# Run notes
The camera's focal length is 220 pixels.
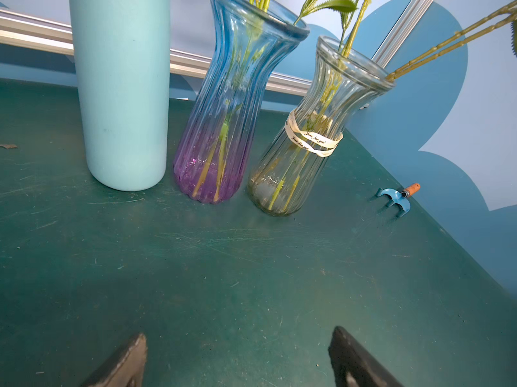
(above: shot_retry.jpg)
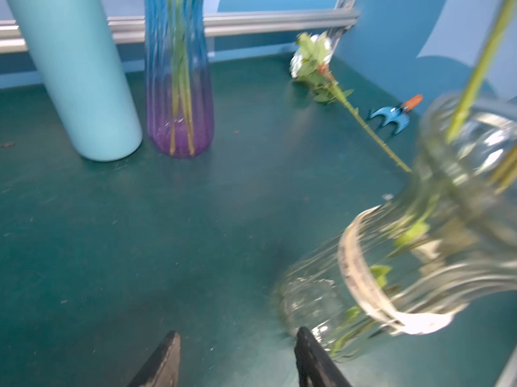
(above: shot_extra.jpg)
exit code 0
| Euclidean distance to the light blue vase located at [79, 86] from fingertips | 0.282 metres |
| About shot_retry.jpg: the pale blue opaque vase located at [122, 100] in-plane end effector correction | 0.106 metres left, then 0.080 metres up |
